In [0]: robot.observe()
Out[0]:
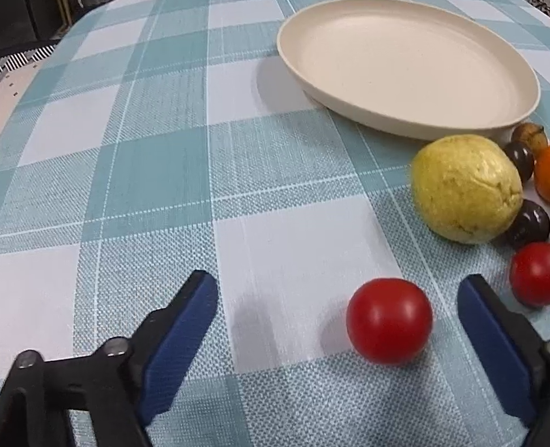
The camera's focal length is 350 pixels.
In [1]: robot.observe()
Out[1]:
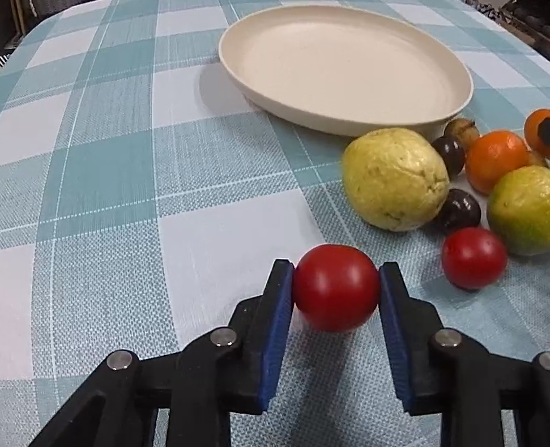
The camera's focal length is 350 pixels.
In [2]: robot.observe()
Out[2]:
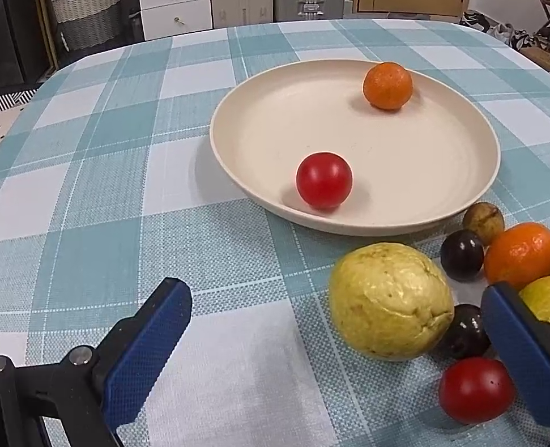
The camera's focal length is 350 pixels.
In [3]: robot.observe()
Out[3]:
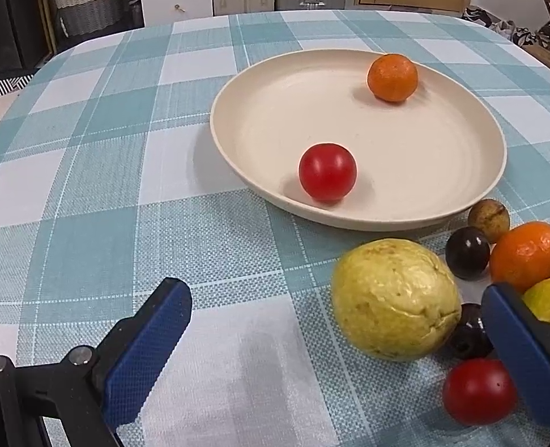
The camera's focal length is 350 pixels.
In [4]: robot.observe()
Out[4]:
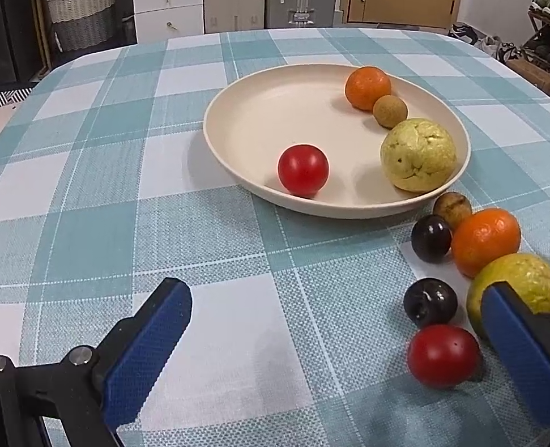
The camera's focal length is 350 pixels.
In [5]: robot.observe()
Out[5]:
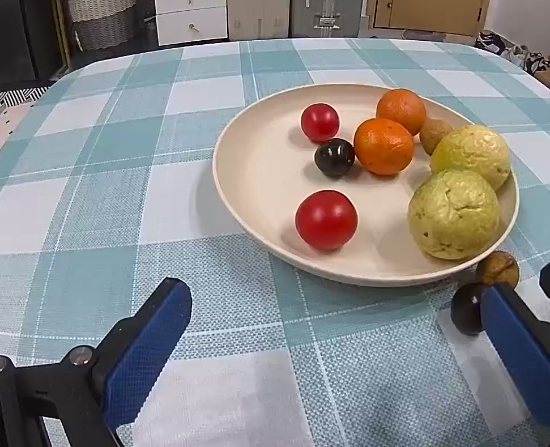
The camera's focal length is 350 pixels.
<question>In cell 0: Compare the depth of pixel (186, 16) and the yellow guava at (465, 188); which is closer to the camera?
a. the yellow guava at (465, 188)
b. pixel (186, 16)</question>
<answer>a.</answer>
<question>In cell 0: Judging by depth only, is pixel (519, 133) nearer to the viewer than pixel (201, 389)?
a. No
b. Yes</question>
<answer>a.</answer>
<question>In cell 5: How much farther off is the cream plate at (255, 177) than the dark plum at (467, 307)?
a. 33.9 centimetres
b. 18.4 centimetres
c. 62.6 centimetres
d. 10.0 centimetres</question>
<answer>d.</answer>
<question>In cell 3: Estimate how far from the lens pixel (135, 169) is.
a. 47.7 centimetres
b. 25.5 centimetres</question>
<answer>b.</answer>
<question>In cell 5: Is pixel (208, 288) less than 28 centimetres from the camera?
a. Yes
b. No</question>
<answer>a.</answer>
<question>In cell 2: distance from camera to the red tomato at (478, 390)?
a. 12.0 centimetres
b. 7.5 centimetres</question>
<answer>a.</answer>
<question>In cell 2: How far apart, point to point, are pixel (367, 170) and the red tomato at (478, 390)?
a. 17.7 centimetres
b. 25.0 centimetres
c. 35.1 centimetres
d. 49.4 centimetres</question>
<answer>a.</answer>
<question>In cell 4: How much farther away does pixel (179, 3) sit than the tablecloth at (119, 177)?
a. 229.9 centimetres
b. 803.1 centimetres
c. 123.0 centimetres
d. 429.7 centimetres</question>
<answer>c.</answer>
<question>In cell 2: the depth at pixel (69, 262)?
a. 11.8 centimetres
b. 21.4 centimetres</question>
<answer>b.</answer>
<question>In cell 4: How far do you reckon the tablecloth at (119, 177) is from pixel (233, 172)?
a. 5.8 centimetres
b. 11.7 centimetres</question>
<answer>b.</answer>
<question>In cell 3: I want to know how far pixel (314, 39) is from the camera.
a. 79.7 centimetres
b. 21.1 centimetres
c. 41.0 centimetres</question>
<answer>c.</answer>
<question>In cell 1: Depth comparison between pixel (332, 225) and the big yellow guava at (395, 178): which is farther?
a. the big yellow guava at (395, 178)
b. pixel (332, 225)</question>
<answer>b.</answer>
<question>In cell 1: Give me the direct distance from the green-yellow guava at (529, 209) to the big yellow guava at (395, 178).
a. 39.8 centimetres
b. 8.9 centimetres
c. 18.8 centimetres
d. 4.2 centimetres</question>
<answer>b.</answer>
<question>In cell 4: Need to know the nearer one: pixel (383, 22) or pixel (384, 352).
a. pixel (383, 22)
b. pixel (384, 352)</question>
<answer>b.</answer>
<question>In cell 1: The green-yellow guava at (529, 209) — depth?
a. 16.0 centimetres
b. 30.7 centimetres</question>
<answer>a.</answer>
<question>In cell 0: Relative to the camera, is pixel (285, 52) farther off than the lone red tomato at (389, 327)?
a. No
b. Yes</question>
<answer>b.</answer>
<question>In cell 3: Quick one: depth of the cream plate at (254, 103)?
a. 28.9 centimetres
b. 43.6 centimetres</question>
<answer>a.</answer>
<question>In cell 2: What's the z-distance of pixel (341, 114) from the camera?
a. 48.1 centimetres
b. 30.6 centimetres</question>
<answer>b.</answer>
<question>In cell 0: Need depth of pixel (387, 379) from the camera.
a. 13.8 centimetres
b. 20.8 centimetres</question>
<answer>a.</answer>
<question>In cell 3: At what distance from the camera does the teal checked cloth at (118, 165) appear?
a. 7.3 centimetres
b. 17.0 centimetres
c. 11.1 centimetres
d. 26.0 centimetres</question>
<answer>d.</answer>
